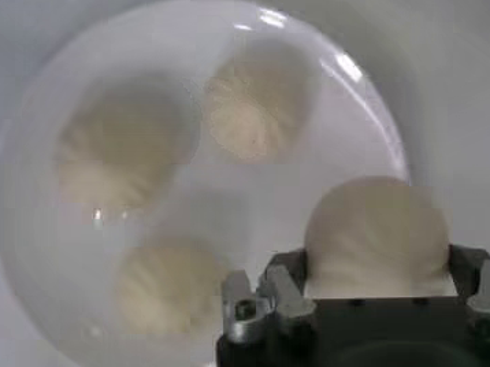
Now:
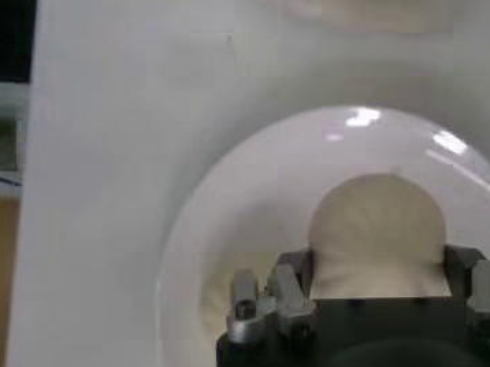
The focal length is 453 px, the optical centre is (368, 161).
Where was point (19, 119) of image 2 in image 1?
out of view
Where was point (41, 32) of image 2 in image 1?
out of view
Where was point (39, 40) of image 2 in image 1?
out of view
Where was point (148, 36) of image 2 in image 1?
out of view
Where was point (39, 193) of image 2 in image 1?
out of view
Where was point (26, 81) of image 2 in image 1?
out of view
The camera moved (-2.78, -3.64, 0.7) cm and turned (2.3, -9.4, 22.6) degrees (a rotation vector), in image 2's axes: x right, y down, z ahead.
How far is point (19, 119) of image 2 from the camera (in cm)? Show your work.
Same point in image 1: out of view, so can't triangulate
Estimated depth ≈ 85.2 cm
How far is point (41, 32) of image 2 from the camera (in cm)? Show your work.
Same point in image 1: out of view, so can't triangulate
Estimated depth ≈ 37.7 cm
